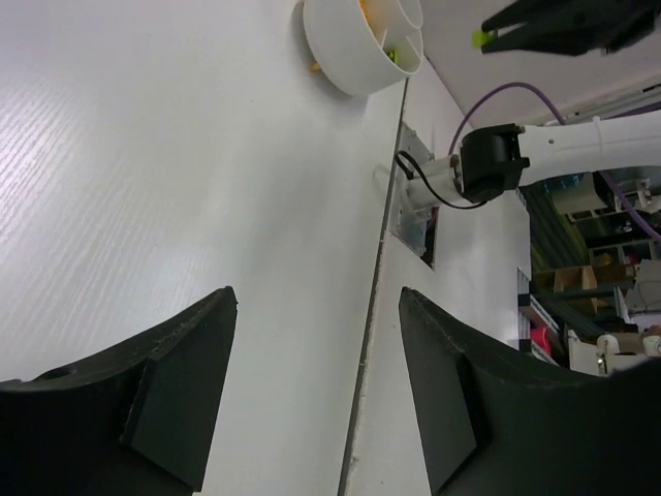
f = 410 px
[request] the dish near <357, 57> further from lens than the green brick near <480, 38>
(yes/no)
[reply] yes
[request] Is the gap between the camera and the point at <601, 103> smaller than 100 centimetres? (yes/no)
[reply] yes
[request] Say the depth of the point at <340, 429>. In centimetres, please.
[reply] 42.2 centimetres
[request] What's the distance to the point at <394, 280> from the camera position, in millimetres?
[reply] 544 millimetres
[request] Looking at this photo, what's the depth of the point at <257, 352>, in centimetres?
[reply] 36.2 centimetres
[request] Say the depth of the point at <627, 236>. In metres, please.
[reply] 4.628 metres
